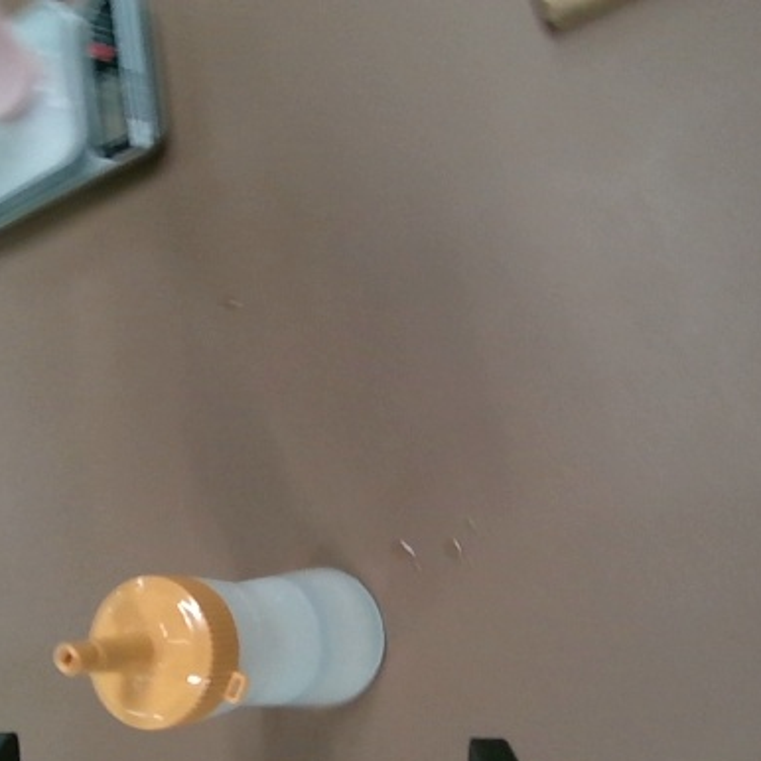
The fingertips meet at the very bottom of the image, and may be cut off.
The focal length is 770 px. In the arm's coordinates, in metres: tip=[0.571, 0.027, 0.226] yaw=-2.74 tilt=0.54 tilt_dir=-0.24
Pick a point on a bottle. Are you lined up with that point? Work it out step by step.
Bottle: at (180, 649)
Going straight down, the gripper lands at: (479, 680)
Gap right in the picture: about -0.066 m
Gap up in the picture: about 0.021 m
Picture right, in the arm's axes = (cos(yaw), sin(yaw)) = (cos(-2.74), sin(-2.74)) = (-0.920, -0.391)
Picture up, in the arm's axes = (-sin(yaw), cos(yaw)) = (0.391, -0.920)
Move = gap right * picture right + gap up * picture up = -0.066 * (-0.920, -0.391) + 0.021 * (0.391, -0.920) = (0.069, 0.006) m
Target = tip + move = (0.571, 0.027) + (0.069, 0.006) = (0.640, 0.033) m
Length of the move = sqrt(0.069^2 + 0.006^2) = 0.069 m
Lined up (within 0.02 m)? 0.069 >= 0.02, so no
